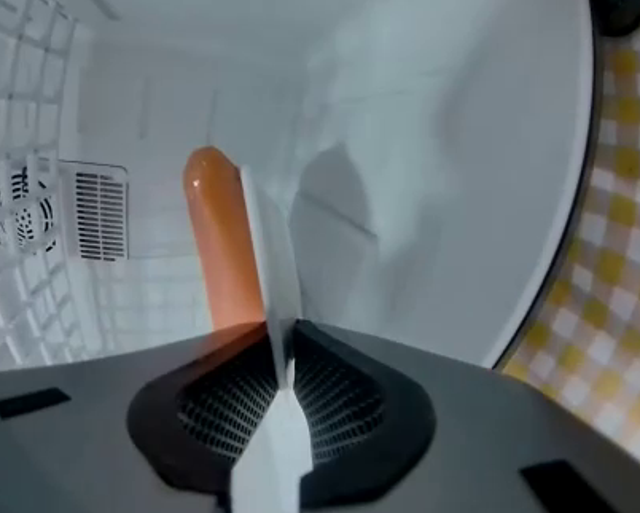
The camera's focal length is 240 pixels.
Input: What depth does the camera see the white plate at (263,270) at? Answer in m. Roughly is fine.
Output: 0.10 m
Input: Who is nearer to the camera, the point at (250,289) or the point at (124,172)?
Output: the point at (250,289)
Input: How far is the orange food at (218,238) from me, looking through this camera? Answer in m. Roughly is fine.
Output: 0.10 m
